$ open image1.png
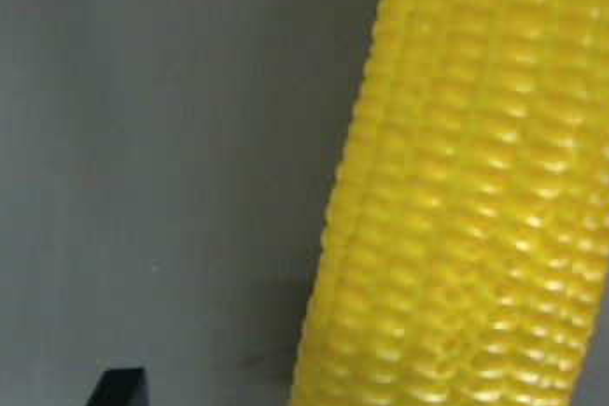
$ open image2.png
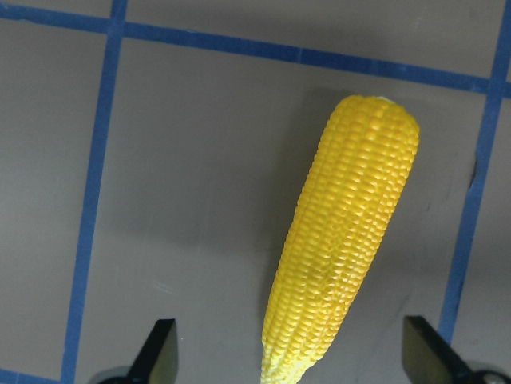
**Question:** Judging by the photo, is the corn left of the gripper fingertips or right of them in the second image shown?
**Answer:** right

